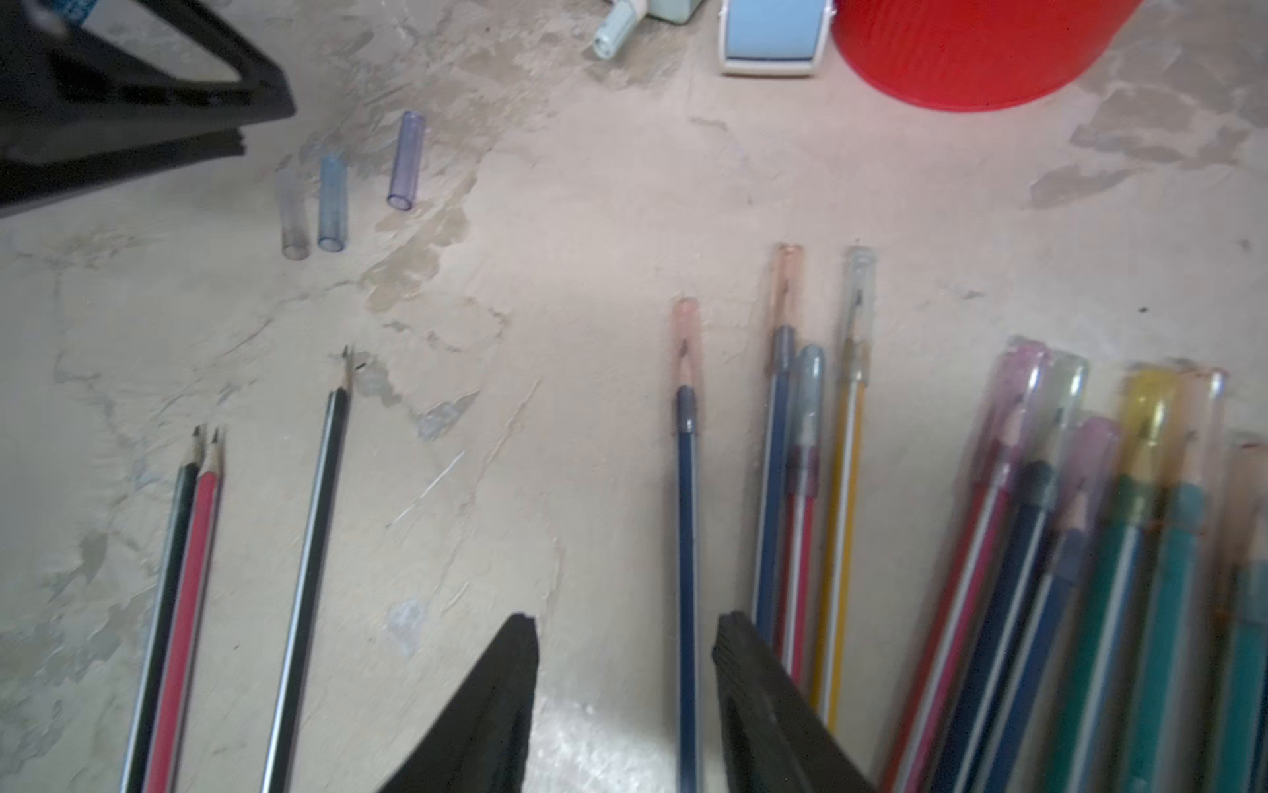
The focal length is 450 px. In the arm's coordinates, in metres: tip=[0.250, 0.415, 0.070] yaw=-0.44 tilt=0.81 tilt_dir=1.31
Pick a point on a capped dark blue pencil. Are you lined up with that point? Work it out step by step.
Capped dark blue pencil: pixel (687, 549)
Spot straight below the gripper: (659, 615)
Gap right in the image: about 0.009 m
Gap up in the image: about 0.020 m
Image right, in the arm's axes = (cos(yaw), sin(yaw)) = (cos(-0.44), sin(-0.44)) = (0.905, -0.426)
Image up, in the arm's axes = (-sin(yaw), cos(yaw)) = (0.426, 0.905)
Move = gap right * image right + gap up * image up = 0.009 * (0.905, -0.426) + 0.020 * (0.426, 0.905) = (0.017, 0.014) m
Goal = tip + move = (0.250, 0.415) + (0.017, 0.014) = (0.267, 0.429) m
Distance to move = sqrt(0.017^2 + 0.014^2) = 0.022 m
Lined up (within 0.02 m)? 0.022 >= 0.02, so no
